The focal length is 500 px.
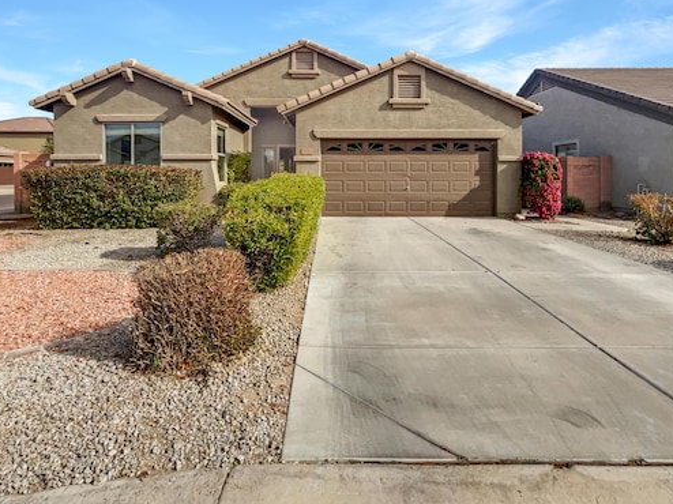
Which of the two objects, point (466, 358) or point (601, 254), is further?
point (601, 254)

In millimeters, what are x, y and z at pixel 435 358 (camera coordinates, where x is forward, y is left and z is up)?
(4671, -904, -971)

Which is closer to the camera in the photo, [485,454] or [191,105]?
[485,454]

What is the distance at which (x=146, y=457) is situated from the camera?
124 inches

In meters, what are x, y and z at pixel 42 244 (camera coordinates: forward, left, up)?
(10.77, 6.36, 0.17)

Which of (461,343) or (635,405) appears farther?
(461,343)

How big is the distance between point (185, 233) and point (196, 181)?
571 centimetres

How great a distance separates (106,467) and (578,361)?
3871 millimetres

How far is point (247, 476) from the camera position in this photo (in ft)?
9.82

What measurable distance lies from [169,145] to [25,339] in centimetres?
1132

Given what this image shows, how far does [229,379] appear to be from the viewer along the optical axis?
13.8 ft

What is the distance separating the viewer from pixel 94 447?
323cm

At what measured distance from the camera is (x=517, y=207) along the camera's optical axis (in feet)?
52.8

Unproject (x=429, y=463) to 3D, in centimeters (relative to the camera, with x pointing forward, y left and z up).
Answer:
(312, -56, -127)

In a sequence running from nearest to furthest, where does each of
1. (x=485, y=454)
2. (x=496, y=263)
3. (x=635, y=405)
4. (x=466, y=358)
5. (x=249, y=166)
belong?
1. (x=485, y=454)
2. (x=635, y=405)
3. (x=466, y=358)
4. (x=496, y=263)
5. (x=249, y=166)

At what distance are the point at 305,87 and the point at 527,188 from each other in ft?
40.7

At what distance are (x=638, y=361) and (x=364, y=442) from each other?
111 inches

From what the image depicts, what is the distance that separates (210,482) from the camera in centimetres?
293

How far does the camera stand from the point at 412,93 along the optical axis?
15.9 m

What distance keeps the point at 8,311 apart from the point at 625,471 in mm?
6470

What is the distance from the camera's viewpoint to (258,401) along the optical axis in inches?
153

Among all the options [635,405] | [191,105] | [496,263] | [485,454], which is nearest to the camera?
[485,454]

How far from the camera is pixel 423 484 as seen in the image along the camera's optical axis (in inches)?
115
